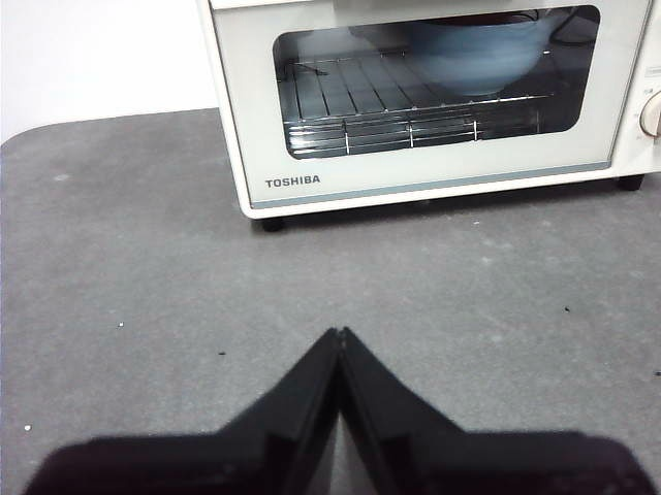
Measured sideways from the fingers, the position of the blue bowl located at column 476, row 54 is 9 cm to the right.
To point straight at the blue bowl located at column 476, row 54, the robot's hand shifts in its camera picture up.
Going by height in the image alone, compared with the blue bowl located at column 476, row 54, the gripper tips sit lower.
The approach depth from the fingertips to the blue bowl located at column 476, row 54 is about 24 cm.
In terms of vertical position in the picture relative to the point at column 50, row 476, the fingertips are further up.
